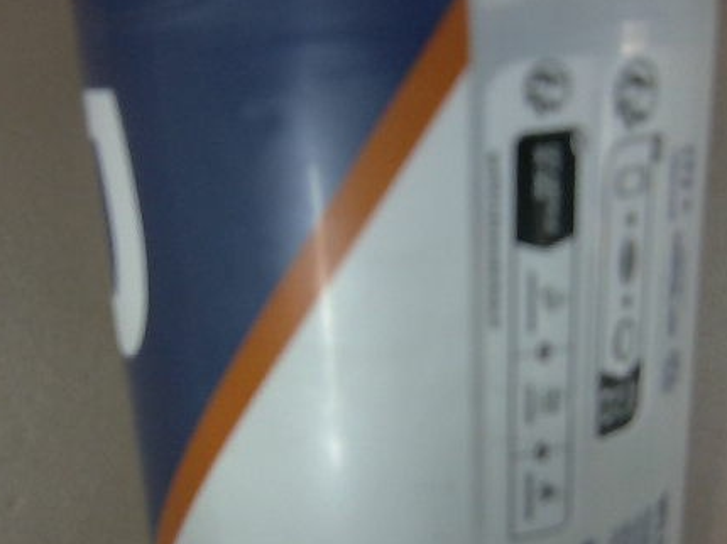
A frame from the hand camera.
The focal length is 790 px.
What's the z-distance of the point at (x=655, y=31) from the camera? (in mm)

roughly 93 mm

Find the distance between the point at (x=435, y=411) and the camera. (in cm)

roughly 8.7 cm

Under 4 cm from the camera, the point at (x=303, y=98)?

no

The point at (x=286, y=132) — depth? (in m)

roughly 0.080 m

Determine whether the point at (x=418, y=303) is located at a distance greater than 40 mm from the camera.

yes

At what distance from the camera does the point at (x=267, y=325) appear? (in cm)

roughly 8.5 cm

